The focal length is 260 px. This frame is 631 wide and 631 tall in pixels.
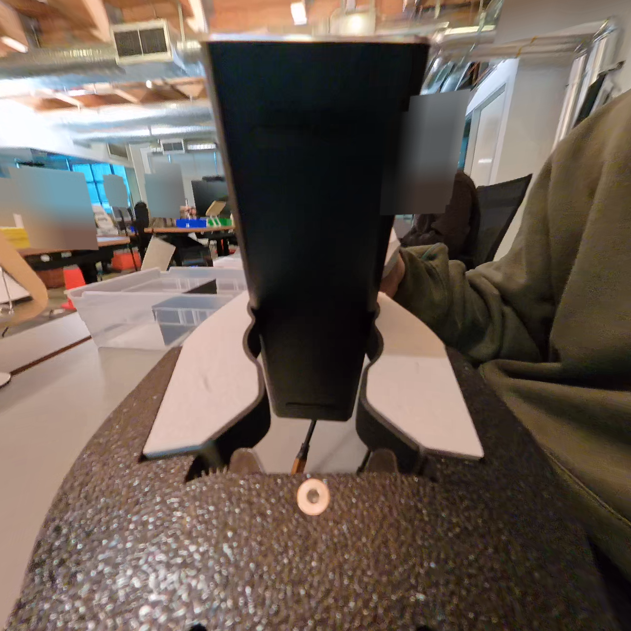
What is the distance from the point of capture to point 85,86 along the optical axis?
169.10 inches

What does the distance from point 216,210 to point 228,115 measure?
4.015 m

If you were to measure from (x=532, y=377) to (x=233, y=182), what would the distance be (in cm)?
32.3

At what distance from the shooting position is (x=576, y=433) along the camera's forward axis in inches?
8.07

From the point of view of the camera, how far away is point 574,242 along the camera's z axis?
247 millimetres

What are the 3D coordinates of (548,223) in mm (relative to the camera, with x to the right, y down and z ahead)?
(239, -94, 271)

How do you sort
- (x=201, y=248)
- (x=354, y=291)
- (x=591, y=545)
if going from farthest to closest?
(x=201, y=248), (x=591, y=545), (x=354, y=291)

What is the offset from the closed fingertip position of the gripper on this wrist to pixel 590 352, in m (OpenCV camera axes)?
(0.223, 0.041, 0.072)

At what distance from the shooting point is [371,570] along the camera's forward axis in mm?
41

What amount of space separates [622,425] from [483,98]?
507.4 cm

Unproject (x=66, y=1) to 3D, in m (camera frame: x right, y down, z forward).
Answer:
(-2.642, -3.334, 2.814)

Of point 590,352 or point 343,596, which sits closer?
point 343,596

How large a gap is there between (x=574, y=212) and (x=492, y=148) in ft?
15.089

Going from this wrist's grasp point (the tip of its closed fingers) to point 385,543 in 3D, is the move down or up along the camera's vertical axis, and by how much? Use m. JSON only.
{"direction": "down", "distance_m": 0.048}

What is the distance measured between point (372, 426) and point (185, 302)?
1.263 ft

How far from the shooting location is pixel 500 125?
10.662 ft

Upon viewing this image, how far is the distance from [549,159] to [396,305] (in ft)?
1.044

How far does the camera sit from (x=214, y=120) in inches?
2.60

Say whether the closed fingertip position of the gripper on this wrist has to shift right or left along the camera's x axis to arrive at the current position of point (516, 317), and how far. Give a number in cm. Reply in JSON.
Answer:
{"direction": "right", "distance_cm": 22.9}

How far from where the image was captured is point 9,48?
3.680m

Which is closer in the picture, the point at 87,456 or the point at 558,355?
the point at 87,456

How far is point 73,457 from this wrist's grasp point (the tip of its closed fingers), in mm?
284

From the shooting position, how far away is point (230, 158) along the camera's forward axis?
0.071 meters

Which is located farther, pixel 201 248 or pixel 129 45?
pixel 129 45

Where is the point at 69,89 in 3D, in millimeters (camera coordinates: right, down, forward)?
(-4026, -3698, 4332)

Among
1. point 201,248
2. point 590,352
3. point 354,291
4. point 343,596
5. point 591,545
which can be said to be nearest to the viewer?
point 343,596

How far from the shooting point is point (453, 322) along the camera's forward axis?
29.6 cm
